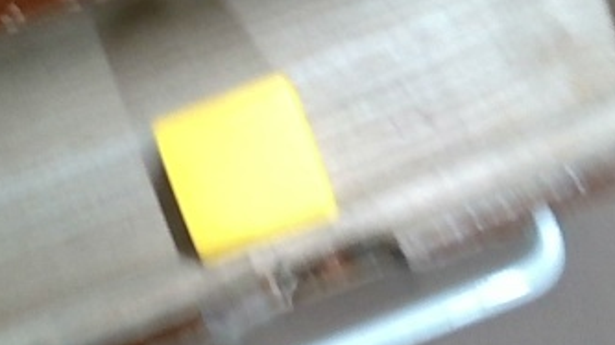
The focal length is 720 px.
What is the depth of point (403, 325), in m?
0.269
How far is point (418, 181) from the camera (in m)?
0.252
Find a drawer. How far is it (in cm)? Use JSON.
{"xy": [519, 34], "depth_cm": 28.1}
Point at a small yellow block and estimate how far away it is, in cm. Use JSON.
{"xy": [241, 157], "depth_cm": 23.2}
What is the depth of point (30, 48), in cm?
27.6
